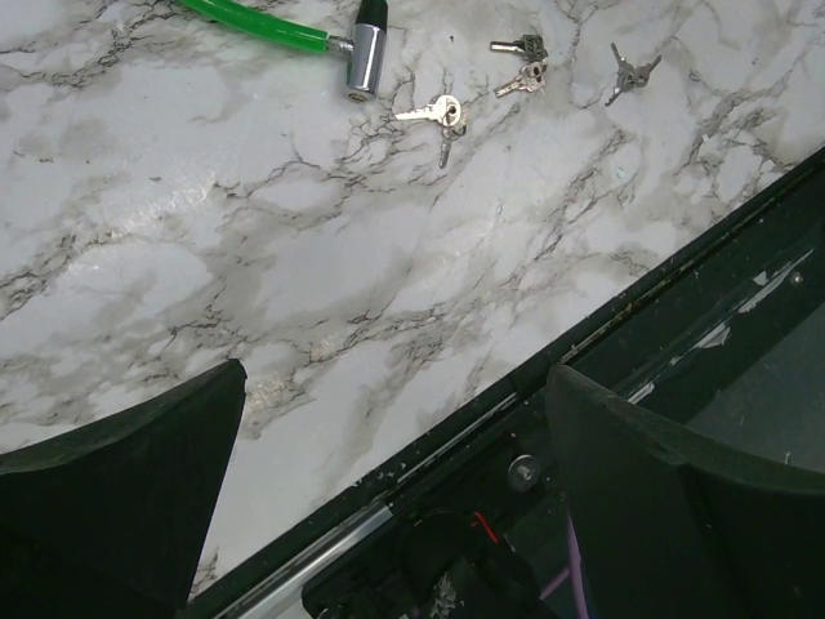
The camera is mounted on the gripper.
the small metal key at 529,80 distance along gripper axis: 28.2 cm
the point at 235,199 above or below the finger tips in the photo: Above
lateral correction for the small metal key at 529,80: Right
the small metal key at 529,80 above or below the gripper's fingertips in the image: Above
